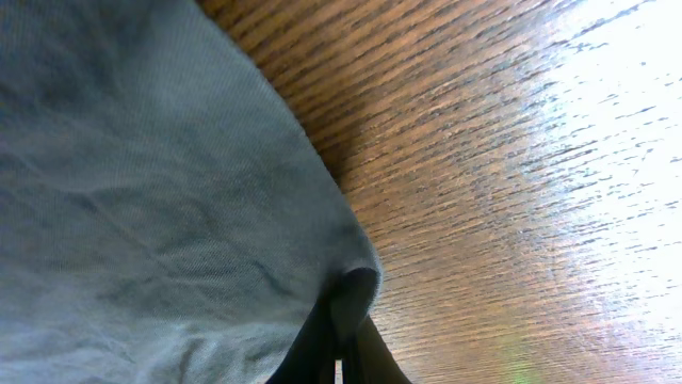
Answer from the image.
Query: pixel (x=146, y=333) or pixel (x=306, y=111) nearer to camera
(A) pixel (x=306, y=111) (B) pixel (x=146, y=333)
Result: A
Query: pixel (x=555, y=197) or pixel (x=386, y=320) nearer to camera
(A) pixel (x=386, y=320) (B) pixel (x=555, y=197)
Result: B
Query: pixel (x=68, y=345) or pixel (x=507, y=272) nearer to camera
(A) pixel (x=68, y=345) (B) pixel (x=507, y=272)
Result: B
